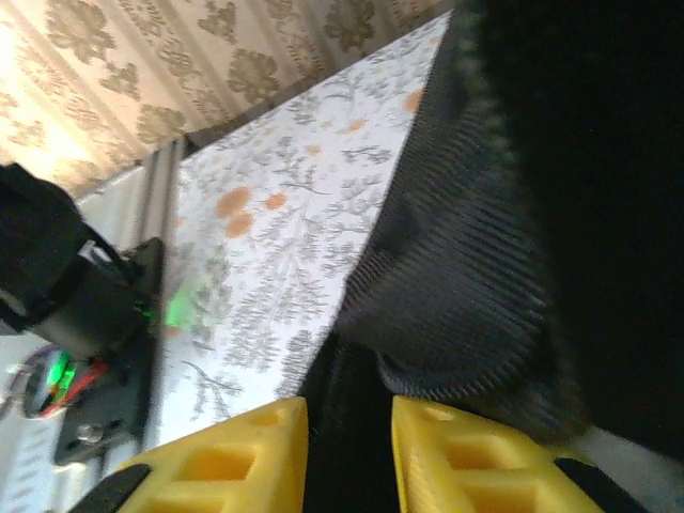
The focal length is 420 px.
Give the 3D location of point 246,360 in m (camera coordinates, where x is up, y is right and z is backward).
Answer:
(-0.068, -0.064, -0.272)

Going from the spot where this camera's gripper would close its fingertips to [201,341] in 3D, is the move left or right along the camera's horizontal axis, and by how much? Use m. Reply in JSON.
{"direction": "left", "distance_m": 0.105}

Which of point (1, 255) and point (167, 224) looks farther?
point (167, 224)

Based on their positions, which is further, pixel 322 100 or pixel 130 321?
pixel 322 100

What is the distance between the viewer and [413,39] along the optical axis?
1.511 ft

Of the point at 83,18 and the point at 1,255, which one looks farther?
the point at 83,18

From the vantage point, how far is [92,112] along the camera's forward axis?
51.9cm

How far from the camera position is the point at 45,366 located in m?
0.359

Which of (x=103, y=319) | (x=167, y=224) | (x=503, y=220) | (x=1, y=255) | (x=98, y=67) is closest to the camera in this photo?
(x=503, y=220)

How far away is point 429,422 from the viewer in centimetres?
7.6

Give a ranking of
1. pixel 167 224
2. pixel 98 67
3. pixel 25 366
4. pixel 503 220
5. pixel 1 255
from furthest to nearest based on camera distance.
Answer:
pixel 98 67 → pixel 167 224 → pixel 25 366 → pixel 1 255 → pixel 503 220

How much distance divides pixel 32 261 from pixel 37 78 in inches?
14.13

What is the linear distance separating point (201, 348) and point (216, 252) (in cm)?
9.5

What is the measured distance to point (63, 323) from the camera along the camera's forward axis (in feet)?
0.917

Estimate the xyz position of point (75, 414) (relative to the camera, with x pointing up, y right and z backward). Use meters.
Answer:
(-0.112, -0.192, -0.293)

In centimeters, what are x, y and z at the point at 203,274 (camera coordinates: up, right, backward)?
(-1.5, -11.8, -34.9)

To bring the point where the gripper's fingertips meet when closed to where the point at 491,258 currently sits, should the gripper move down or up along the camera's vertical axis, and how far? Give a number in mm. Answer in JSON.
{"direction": "up", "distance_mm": 35}

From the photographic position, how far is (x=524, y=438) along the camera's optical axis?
0.069 metres

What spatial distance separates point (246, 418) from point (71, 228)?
252 mm

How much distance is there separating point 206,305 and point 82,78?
36.5 cm

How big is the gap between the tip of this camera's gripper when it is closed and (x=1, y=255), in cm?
23.9

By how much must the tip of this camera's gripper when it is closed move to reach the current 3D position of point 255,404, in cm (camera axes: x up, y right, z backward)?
(-5.3, -5.4, -15.4)

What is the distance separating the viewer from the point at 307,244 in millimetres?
318

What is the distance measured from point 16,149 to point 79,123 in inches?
3.44

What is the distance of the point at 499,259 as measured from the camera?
6.4 cm

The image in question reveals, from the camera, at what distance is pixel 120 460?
10.38 inches

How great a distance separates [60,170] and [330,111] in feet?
1.281
